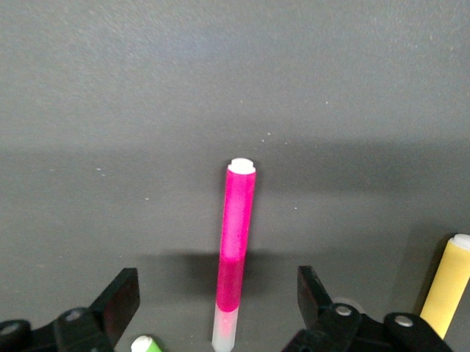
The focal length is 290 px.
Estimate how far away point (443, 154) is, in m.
0.160
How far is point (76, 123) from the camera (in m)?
0.160
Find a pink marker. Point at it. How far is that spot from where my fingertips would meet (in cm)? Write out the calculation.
Where the fingertips would meet: at (219, 286), depth: about 16.4 cm
Pink marker: at (236, 248), depth: about 16.8 cm
Forward = object depth - fingertip depth = 16.8 - 16.4 = 0.4 cm
Right of the fingertips: about 1.0 cm
Down from the fingertips: about -2.1 cm
Straight-line distance = sqrt(forward^2 + right^2 + down^2) = sqrt(0.4^2 + 1.0^2 + (-2.1)^2) = 2.4 cm
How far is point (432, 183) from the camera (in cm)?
16.5
